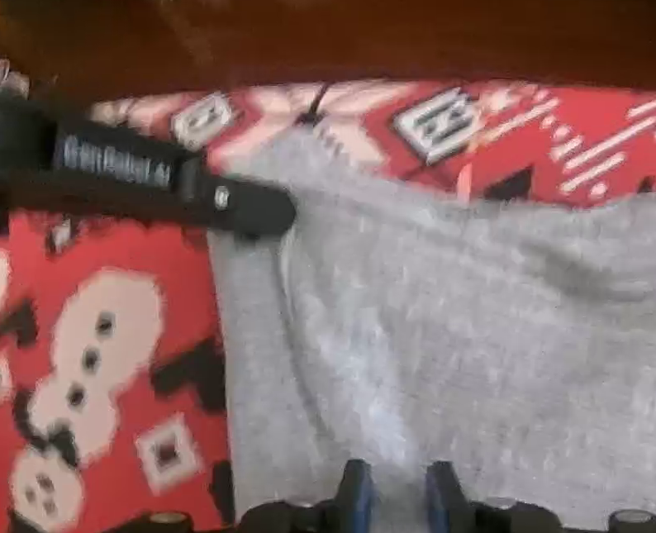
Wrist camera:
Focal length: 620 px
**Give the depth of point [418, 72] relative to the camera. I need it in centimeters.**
103.0cm

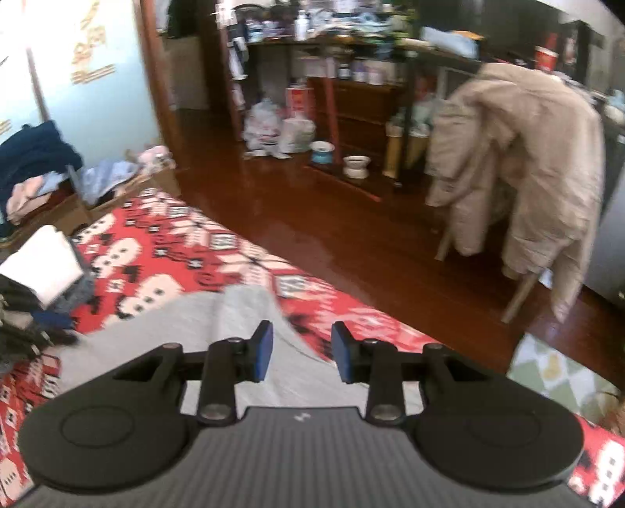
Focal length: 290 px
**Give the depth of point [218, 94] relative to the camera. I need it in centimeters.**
230.6cm

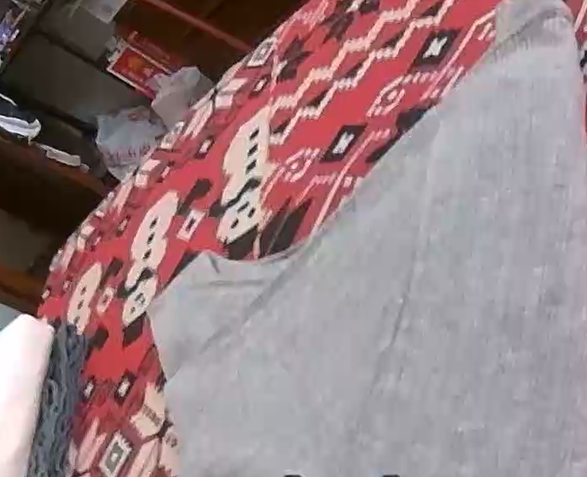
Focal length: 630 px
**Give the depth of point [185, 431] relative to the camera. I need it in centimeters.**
27.1cm

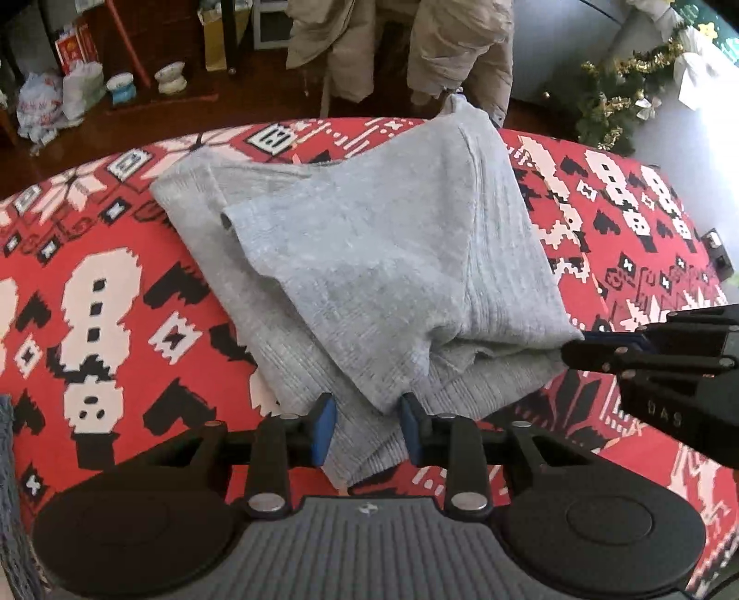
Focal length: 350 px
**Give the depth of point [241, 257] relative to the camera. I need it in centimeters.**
17.7cm

